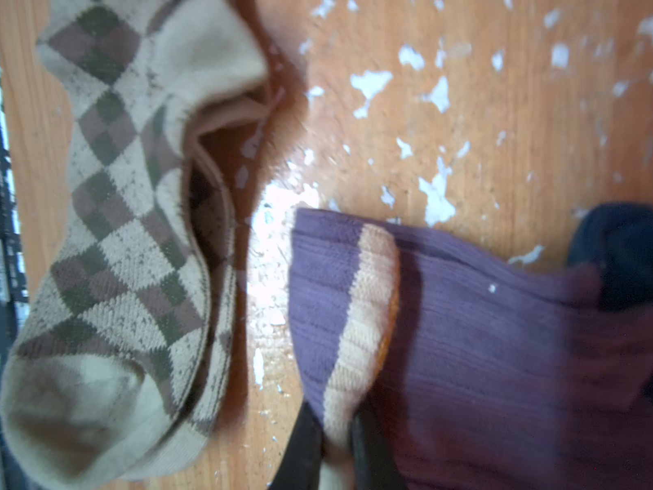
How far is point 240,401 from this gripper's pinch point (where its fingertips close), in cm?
5.3

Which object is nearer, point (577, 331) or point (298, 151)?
point (577, 331)

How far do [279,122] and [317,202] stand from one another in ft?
0.107

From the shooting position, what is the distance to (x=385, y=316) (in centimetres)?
8.0

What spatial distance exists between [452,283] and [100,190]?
0.142 m

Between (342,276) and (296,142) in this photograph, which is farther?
(296,142)

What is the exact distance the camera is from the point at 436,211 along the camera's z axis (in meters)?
0.094

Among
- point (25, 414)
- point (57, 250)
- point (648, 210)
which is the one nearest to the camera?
point (648, 210)

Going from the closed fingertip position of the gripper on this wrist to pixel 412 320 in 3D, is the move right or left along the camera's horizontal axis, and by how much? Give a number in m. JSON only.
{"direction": "right", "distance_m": 0.026}

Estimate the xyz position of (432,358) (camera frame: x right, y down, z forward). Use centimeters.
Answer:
(3.4, 3.4, 8.9)

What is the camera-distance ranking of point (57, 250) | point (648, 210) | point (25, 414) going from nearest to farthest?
point (648, 210)
point (25, 414)
point (57, 250)

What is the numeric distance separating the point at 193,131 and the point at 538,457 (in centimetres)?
13.8

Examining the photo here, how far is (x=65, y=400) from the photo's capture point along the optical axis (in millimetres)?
123

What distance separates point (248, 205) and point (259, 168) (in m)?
0.015

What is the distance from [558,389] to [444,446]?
0.038m

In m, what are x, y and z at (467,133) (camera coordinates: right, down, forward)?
(0.047, -0.035, 0.089)

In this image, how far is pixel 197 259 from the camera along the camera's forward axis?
0.337 ft

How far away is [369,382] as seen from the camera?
80mm

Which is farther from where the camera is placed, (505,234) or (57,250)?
(57,250)

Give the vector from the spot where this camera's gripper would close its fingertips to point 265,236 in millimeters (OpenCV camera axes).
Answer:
(-27, -51, 17)

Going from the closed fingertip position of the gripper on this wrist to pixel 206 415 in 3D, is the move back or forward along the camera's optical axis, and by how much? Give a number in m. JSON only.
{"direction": "forward", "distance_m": 0.018}

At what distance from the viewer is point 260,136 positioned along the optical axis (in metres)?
0.109

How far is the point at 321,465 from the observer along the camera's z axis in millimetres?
76

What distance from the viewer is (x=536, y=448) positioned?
8.1 cm

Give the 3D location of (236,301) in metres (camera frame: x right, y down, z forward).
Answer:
(-0.038, 0.023, 0.120)

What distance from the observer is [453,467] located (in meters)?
0.091

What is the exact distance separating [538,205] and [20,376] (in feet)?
0.676
